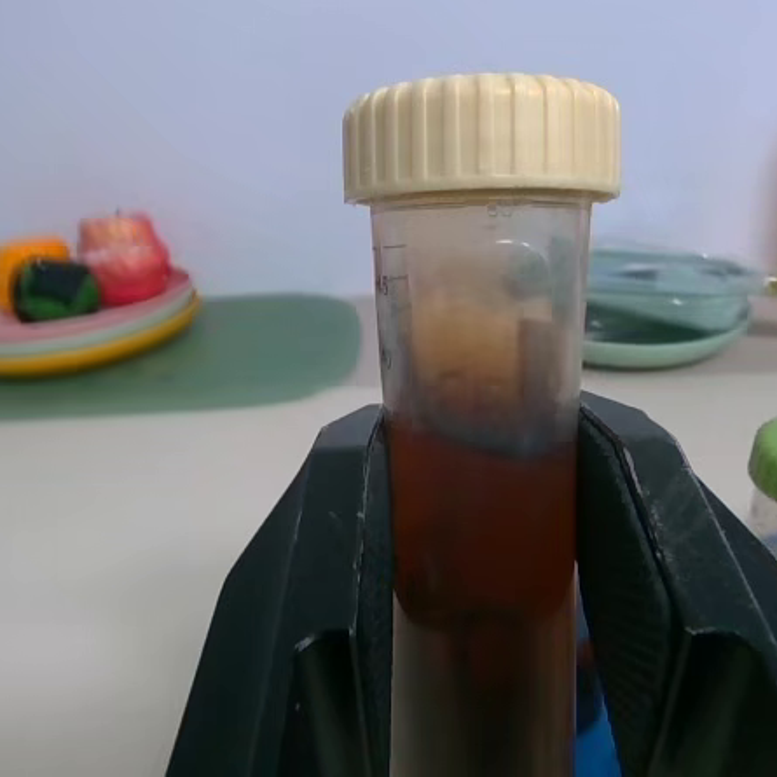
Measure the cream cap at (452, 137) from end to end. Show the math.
Real size ≈ 3.1 cm
Edges: (344, 138), (618, 136)
Size in the image = √((618 - 344)² + (138 - 136)²) = 274 px
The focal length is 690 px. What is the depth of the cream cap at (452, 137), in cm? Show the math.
Distance = focal length · real size / size in the image = 690 · 3.1 / 274 = 7.8 cm
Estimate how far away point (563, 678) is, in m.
0.092
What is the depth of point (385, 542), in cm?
7.9
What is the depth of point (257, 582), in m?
0.064
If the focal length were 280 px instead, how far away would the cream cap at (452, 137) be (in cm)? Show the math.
Distance = focal length · real size / size in the image = 280 · 3.1 / 274 = 3.2 cm
